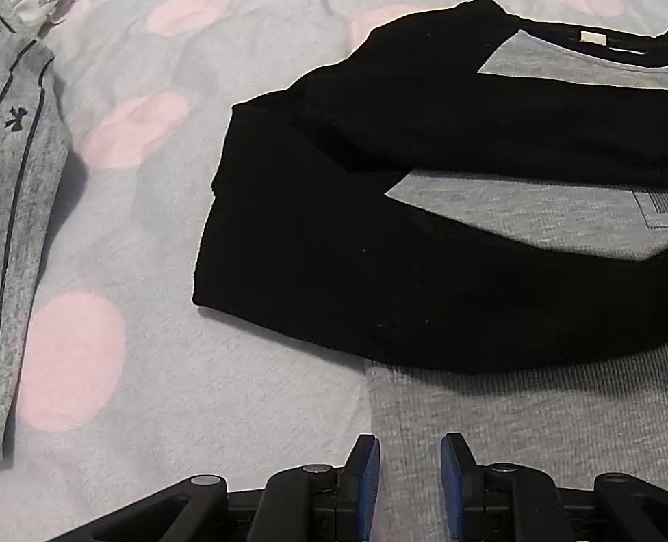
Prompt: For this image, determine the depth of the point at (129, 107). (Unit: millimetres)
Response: 313

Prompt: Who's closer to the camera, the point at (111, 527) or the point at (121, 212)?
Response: point at (111, 527)

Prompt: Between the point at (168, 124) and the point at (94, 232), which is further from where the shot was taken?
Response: point at (168, 124)

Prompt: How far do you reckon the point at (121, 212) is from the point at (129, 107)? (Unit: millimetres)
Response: 95

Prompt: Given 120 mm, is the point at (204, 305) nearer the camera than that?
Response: Nope.

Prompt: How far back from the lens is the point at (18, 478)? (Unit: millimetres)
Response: 194

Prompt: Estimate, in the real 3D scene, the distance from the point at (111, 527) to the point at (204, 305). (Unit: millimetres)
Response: 146

